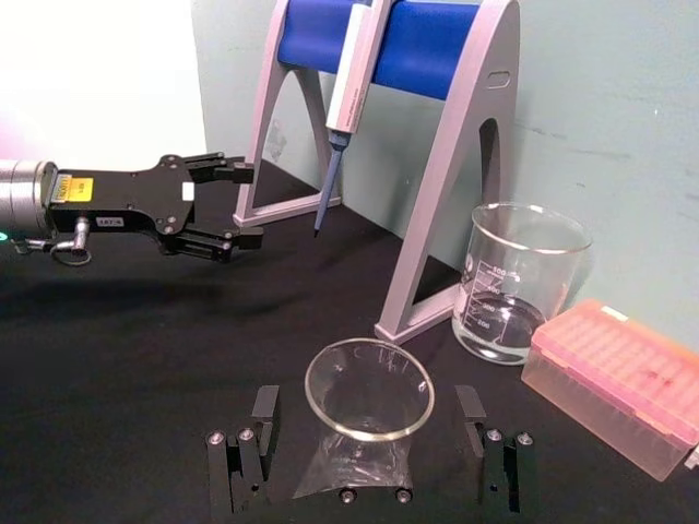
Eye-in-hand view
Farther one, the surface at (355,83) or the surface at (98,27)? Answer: the surface at (98,27)
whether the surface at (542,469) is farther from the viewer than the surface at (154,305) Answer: no
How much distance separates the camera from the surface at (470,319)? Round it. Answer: about 37 cm
